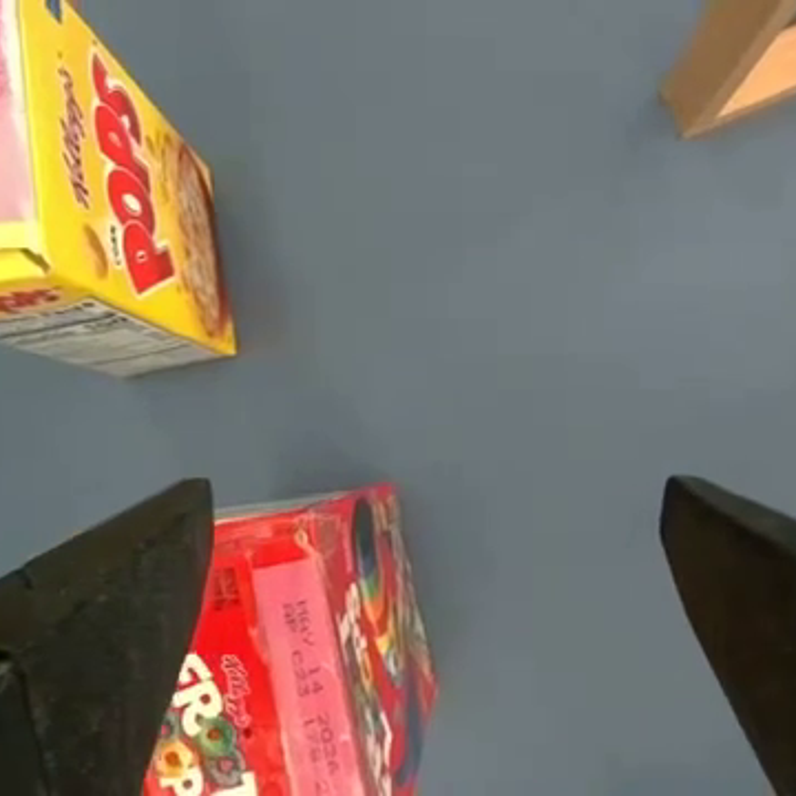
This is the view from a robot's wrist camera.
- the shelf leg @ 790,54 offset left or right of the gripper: right by 12.3 centimetres
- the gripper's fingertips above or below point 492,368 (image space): below
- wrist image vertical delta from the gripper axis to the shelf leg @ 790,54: up by 7.6 centimetres
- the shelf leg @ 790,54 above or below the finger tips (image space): above
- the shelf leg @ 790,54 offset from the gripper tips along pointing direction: 16.3 centimetres
